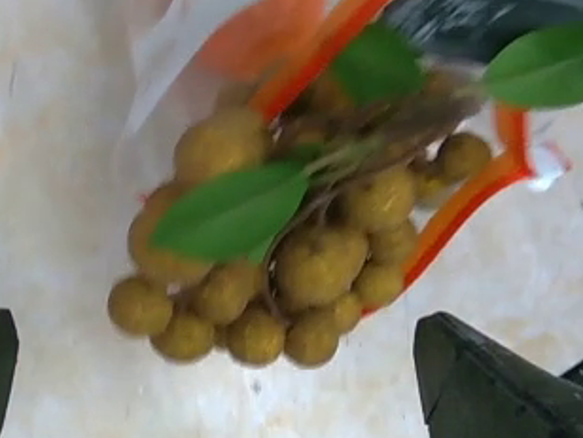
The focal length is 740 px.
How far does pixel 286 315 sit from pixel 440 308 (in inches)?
8.11

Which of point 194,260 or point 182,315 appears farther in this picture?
point 182,315

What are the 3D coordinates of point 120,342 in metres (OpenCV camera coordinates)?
(-0.087, 0.062, 0.365)

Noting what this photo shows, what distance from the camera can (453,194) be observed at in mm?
277

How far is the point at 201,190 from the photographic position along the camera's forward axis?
20.1cm

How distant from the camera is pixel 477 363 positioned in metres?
0.116

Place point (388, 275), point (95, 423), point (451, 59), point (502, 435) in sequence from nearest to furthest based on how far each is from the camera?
1. point (502, 435)
2. point (451, 59)
3. point (388, 275)
4. point (95, 423)

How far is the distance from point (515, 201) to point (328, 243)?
273 mm

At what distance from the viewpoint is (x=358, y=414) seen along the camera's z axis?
1.356 ft

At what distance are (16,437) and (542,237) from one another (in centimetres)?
34.1

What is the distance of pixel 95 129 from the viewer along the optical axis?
381 millimetres

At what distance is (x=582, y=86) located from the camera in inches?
8.59

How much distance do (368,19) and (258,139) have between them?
2.00 inches

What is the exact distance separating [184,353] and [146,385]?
13.4cm

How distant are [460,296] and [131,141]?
0.217 metres

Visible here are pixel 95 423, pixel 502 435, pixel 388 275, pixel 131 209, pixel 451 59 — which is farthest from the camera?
pixel 131 209

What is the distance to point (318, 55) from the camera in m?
0.235

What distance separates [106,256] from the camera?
0.370 meters

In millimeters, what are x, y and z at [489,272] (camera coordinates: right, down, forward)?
(120, 33, 470)

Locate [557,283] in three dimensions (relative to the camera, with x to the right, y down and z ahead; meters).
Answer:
(0.168, 0.041, 0.490)

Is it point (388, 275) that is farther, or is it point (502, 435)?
point (388, 275)

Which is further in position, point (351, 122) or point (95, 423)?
point (95, 423)

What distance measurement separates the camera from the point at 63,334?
35.4cm
